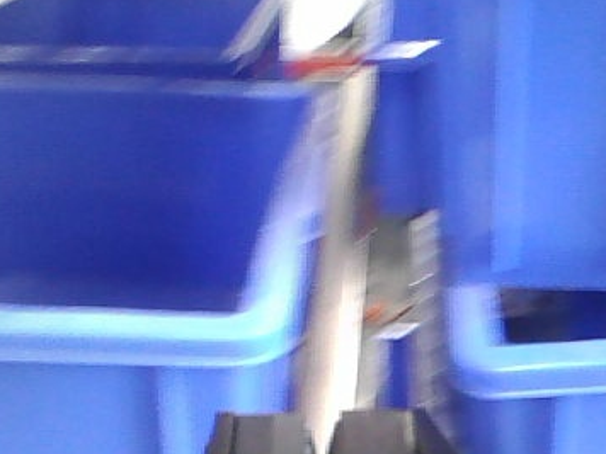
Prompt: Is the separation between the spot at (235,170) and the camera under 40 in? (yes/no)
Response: yes

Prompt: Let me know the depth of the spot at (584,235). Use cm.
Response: 36.4

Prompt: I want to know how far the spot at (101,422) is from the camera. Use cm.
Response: 36.5

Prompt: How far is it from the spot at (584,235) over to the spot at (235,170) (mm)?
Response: 330

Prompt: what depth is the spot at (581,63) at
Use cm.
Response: 33.1

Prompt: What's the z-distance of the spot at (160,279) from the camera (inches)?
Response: 27.3

